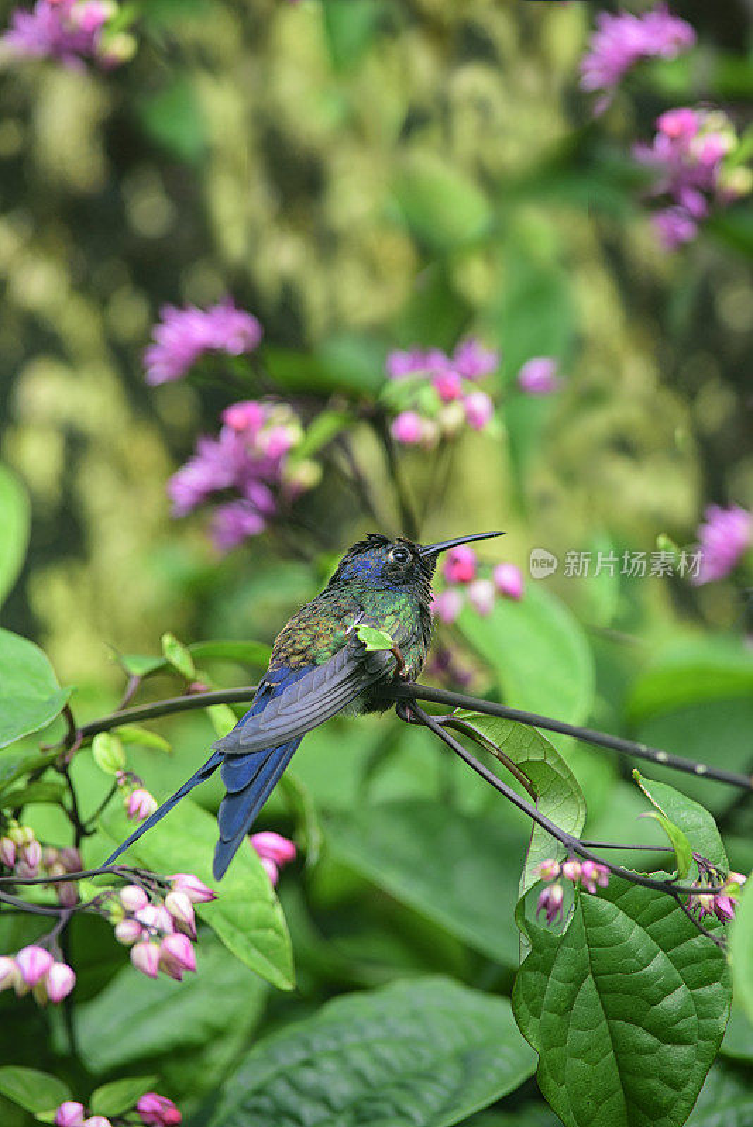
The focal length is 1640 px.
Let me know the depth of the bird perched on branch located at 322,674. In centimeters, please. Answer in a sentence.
In camera coordinates, the bird perched on branch located at 322,674 has a depth of 38.3 cm.

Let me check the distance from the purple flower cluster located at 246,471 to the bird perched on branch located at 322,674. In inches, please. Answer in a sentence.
The bird perched on branch located at 322,674 lies at a distance from the purple flower cluster located at 246,471 of about 10.4 in.

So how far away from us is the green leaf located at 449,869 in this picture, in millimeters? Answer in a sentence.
The estimated depth of the green leaf located at 449,869 from the camera is 620 mm.

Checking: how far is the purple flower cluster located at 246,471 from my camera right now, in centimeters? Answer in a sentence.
In this image, the depth of the purple flower cluster located at 246,471 is roughly 63.6 cm.

